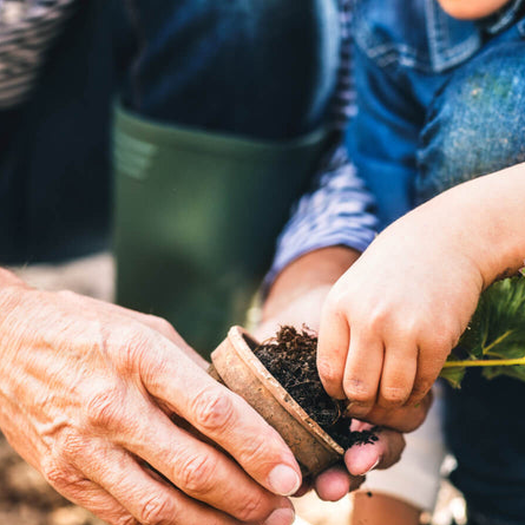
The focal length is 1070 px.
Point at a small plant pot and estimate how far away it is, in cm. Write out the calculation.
Location: (275, 404)
Opposite edges: (221, 342), (352, 489)
Size in the image = √((352 − 221)² + (489 − 342)²) = 197 px
Physical size ≈ 8.6 cm
Distance = focal length × physical size ÷ size in the image = 1070 × 8.6 ÷ 197 = 46.7 cm
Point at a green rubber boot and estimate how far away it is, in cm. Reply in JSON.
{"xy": [209, 291], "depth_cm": 72.6}
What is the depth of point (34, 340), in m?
0.487
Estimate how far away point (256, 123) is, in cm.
69.7
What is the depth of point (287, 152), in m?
0.693
